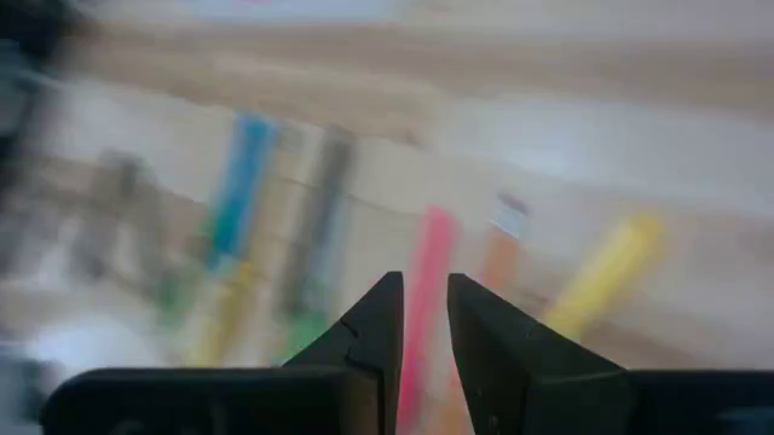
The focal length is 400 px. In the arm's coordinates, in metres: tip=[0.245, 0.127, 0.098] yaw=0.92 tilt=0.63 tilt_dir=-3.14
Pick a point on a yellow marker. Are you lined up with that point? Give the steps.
Yellow marker: at (608, 272)
Where the gripper would land, going straight down: (495, 279)
Gap right in the image ≈ 0.058 m
Gap up in the image ≈ 0.004 m
Image right, in the arm's axes = (cos(yaw), sin(yaw)) = (cos(0.92), sin(0.92)) = (0.606, 0.796)
Image up, in the arm's axes = (-sin(yaw), cos(yaw)) = (-0.796, 0.606)
Move = gap right × image right + gap up × image up = 0.058 × (0.606, 0.796) + 0.004 × (-0.796, 0.606) = (0.032, 0.049) m
Target = tip + move = (0.245, 0.127) + (0.032, 0.049) = (0.277, 0.176) m
Length of the move = √(0.032² + 0.049²) = 0.059 m
Lined up (within 0.02 m)? 0.059 ≥ 0.02, so no
